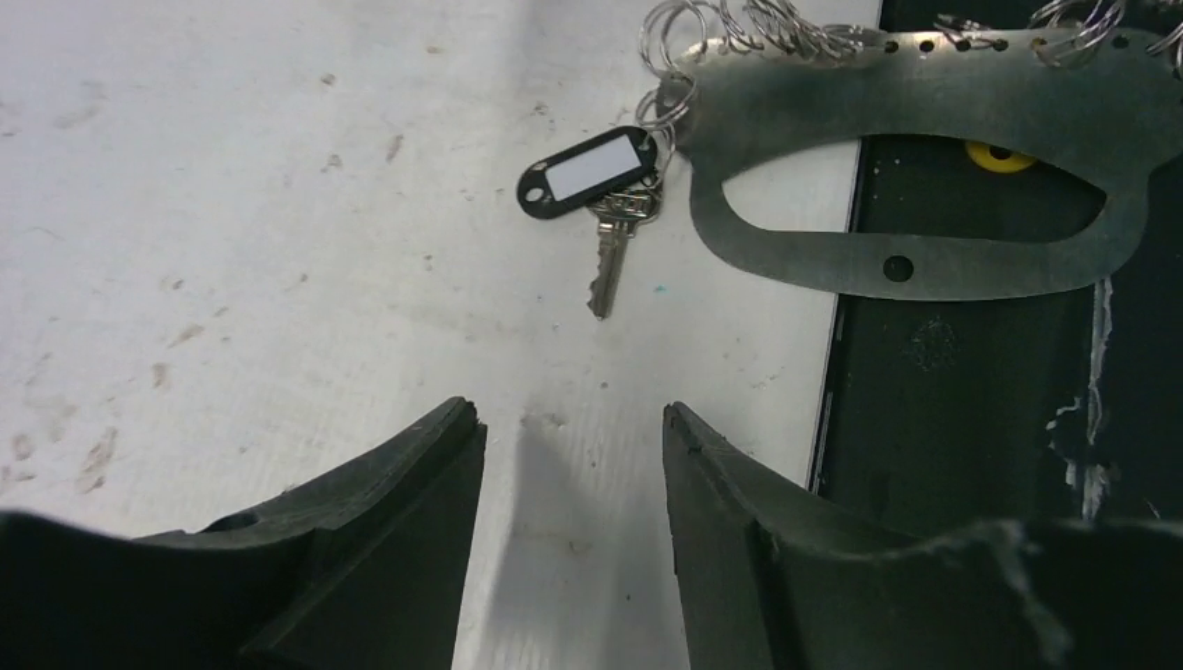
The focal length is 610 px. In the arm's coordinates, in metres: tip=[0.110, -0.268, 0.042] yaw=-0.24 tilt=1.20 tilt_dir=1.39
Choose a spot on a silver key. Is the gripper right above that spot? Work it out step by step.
Silver key: at (610, 258)
Where the gripper would land: (587, 431)
Gap right in the image: about 0.007 m
Gap up in the image: about 0.054 m
Image right, in the arm's axes = (cos(yaw), sin(yaw)) = (cos(-0.24), sin(-0.24)) = (0.971, -0.238)
Image up, in the arm's axes = (-sin(yaw), cos(yaw)) = (0.238, 0.971)
Move = gap right * image right + gap up * image up = 0.007 * (0.971, -0.238) + 0.054 * (0.238, 0.971) = (0.020, 0.051) m
Goal = tip + move = (0.110, -0.268) + (0.020, 0.051) = (0.130, -0.217) m
Length of the move = sqrt(0.020^2 + 0.051^2) = 0.055 m
Lined up (within 0.02 m)? 0.055 >= 0.02, so no
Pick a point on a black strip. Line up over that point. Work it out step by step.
Black strip: at (963, 419)
Where the gripper would land: (587, 431)
Gap right in the image: about 0.104 m
Gap up in the image: about 0.002 m
Image right, in the arm's axes = (cos(yaw), sin(yaw)) = (cos(-0.24), sin(-0.24)) = (0.971, -0.238)
Image up, in the arm's axes = (-sin(yaw), cos(yaw)) = (0.238, 0.971)
Move = gap right * image right + gap up * image up = 0.104 * (0.971, -0.238) + 0.002 * (0.238, 0.971) = (0.101, -0.023) m
Goal = tip + move = (0.110, -0.268) + (0.101, -0.023) = (0.211, -0.291) m
Length of the move = sqrt(0.101^2 + (-0.023)^2) = 0.104 m
Lined up to begin with (within 0.02 m)? 0.104 >= 0.02, so no
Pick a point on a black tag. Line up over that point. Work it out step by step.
Black tag: at (592, 172)
Where the gripper would land: (587, 431)
Gap right in the image: about 0.002 m
Gap up in the image: about 0.086 m
Image right, in the arm's axes = (cos(yaw), sin(yaw)) = (cos(-0.24), sin(-0.24)) = (0.971, -0.238)
Image up, in the arm's axes = (-sin(yaw), cos(yaw)) = (0.238, 0.971)
Move = gap right * image right + gap up * image up = 0.002 * (0.971, -0.238) + 0.086 * (0.238, 0.971) = (0.022, 0.083) m
Goal = tip + move = (0.110, -0.268) + (0.022, 0.083) = (0.132, -0.185) m
Length of the move = sqrt(0.022^2 + 0.083^2) = 0.086 m
Lined up to begin with (within 0.02 m)? 0.086 >= 0.02, so no
